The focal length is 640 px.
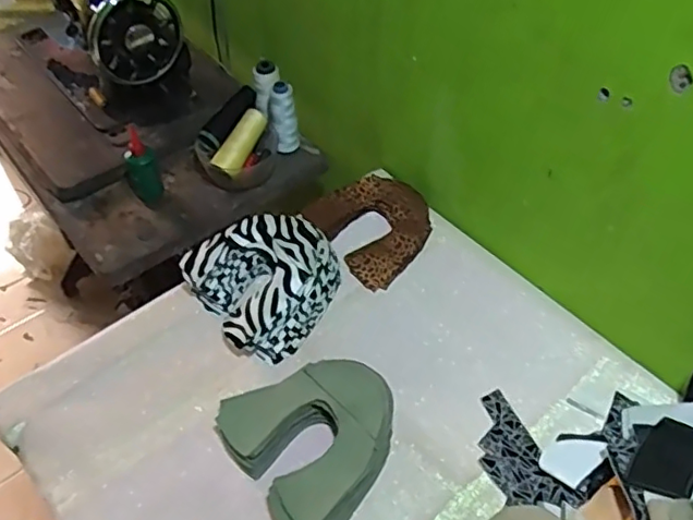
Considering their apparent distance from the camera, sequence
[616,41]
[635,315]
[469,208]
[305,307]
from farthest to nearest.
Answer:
1. [469,208]
2. [305,307]
3. [635,315]
4. [616,41]

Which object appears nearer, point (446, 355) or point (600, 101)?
point (600, 101)

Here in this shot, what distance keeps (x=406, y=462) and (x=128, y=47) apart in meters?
0.683

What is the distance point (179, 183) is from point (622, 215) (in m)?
0.634

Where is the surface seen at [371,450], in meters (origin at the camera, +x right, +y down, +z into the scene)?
(0.024, 0.191, 0.637)

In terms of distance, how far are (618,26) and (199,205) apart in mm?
594

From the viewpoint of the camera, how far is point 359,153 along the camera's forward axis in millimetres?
984

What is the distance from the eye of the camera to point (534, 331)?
784 millimetres

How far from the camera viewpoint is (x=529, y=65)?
2.189 ft

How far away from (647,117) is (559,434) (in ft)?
1.108

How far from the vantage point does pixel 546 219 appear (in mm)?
761

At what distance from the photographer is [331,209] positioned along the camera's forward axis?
2.908 ft

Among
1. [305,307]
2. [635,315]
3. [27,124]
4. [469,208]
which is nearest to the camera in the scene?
[635,315]

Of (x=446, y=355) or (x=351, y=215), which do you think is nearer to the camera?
(x=446, y=355)

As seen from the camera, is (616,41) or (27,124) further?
(27,124)

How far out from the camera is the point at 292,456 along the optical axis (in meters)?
0.693

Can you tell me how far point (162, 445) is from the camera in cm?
70.0

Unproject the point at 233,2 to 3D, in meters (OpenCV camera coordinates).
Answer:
(-0.190, -0.432, 1.075)

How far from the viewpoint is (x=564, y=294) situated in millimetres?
798

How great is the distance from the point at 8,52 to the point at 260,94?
0.534 meters

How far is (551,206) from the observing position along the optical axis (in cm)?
74.2

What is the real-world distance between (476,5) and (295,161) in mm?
397

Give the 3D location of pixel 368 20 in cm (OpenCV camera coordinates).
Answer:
(2.8, -30.6, 81.8)
